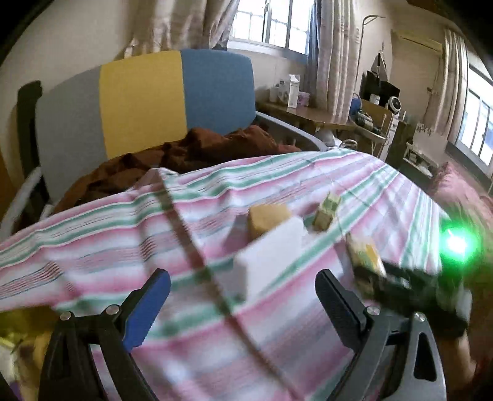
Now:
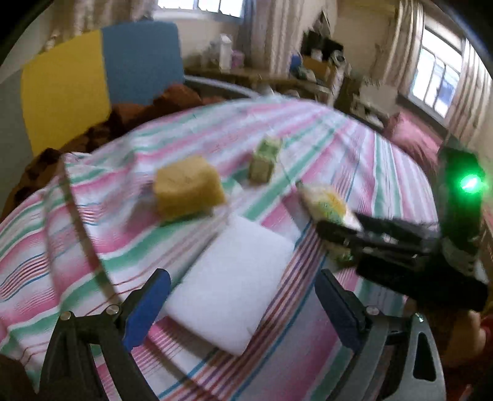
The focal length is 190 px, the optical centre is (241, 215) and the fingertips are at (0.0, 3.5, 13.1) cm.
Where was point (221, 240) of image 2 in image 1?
[288, 268]
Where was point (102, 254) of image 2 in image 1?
[206, 258]
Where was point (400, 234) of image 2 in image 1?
[415, 281]
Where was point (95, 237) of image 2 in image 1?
[200, 246]
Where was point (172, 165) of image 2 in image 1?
[258, 204]
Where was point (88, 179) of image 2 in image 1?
[188, 199]
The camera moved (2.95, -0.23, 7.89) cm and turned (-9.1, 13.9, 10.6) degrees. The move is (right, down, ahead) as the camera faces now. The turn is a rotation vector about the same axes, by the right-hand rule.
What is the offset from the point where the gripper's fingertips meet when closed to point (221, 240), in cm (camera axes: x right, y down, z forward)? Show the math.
Same point in image 1: (288, 268)
Lens distortion: too large to triangulate
Depth ~ 13.8 cm
Right of the camera = (x - centre x) * depth / focal length = (221 - 241) * 13.8 / 190 = -1.5 cm
Down from the camera = (y - centre y) * depth / focal length = (240 - 215) * 13.8 / 190 = 1.8 cm
From the fingertips = (right, down, depth) - fingertips = (-1.5, 1.8, 13.8) - (0.0, 3.5, 13.1) = (-1.5, -1.7, 0.7) cm
Between the fingers? maybe
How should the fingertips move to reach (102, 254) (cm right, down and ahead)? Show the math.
Same point in image 1: (206, 258)
Lens distortion: too large to triangulate
Depth ~ 11.8 cm
Right of the camera ~ -11.1 cm
Down from the camera ~ 3.1 cm
From the fingertips = (right, down, depth) - fingertips = (-11.1, 3.1, 11.8) - (0.0, 3.5, 13.1) = (-11.1, -0.4, -1.3) cm
Between the fingers? no
